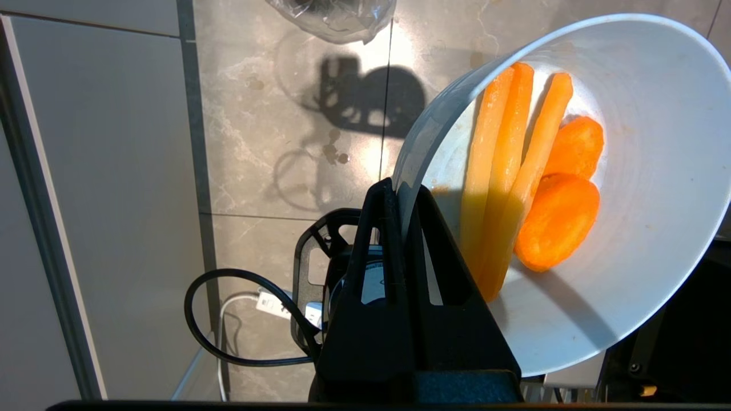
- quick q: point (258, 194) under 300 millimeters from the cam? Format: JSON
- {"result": false}
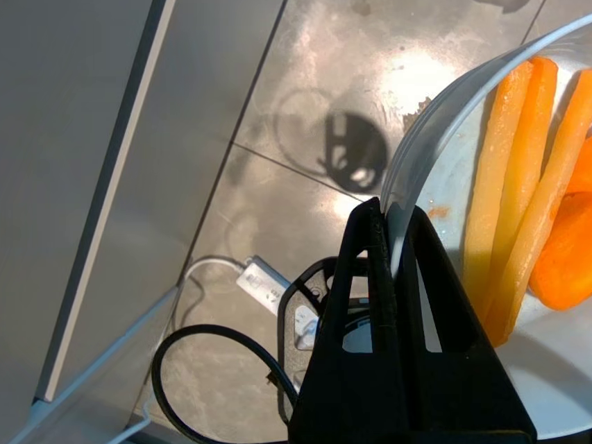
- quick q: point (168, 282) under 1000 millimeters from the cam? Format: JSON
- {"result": true}
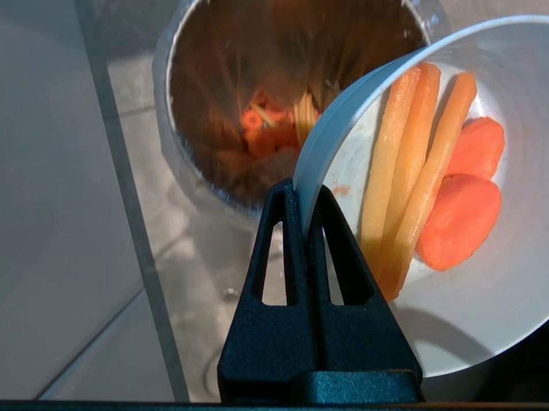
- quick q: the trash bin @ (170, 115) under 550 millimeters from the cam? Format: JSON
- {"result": true}
